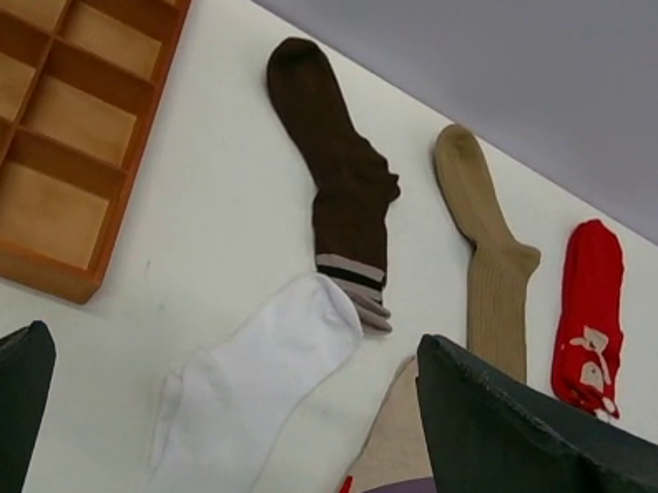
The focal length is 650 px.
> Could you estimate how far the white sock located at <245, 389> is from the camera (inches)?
19.6 inches
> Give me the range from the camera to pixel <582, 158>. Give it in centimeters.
79.1 centimeters
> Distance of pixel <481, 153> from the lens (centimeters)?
73.6 centimeters
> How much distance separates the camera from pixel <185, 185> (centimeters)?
53.8 centimeters
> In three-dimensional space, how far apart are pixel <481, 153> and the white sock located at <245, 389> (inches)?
15.5 inches
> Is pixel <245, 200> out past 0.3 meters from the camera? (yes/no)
yes
